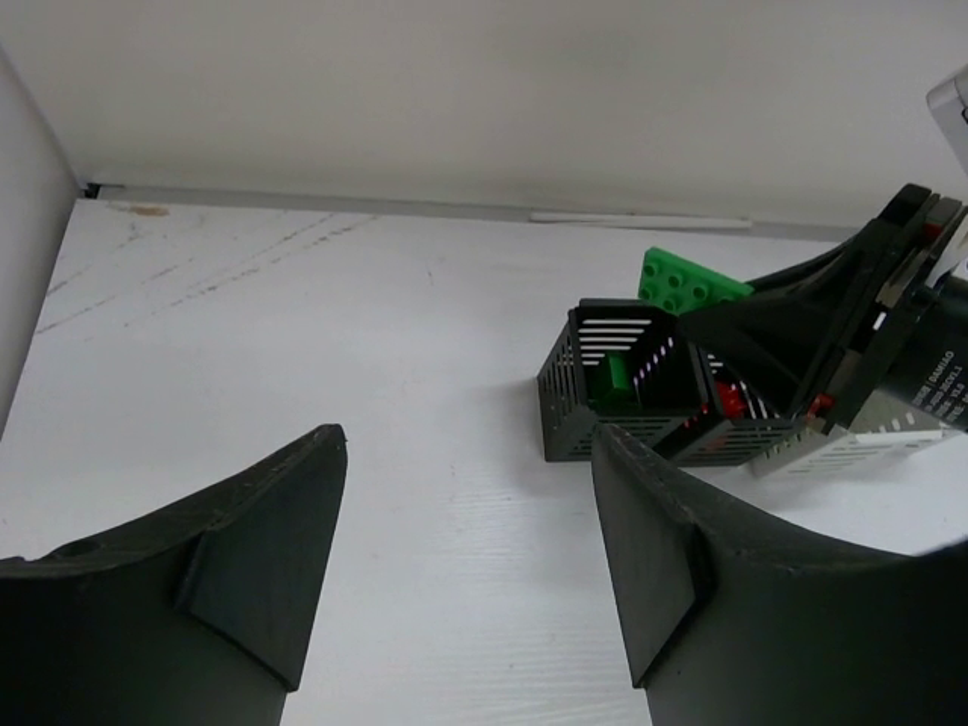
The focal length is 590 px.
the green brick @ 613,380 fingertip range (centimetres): 31
